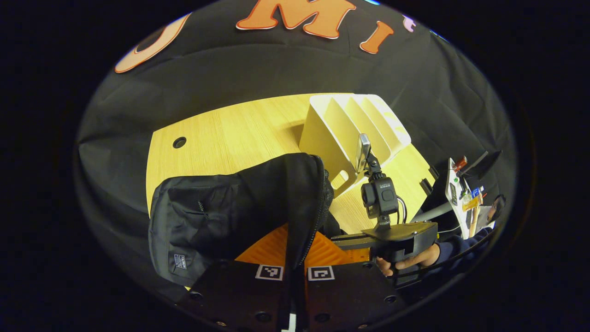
Input: How far does point [221, 225] lie from the point of view of this shot? (Unit: millimetres)
Output: about 259 millimeters
Input: Let me know the depth of point [308, 195]. (Unit: millimetres)
Output: about 125 millimeters
Input: If I'm looking through this camera, how far away is point [249, 110]? (Unit: millimetres)
Output: about 549 millimeters
Input: What's the spatial distance between point [221, 225] and point [273, 78]? (Unit: millimetres)
Output: about 610 millimeters
Input: How much distance lies between point [249, 110] and point [340, 225], point to point? (Unit: millimetres)
Output: about 577 millimeters
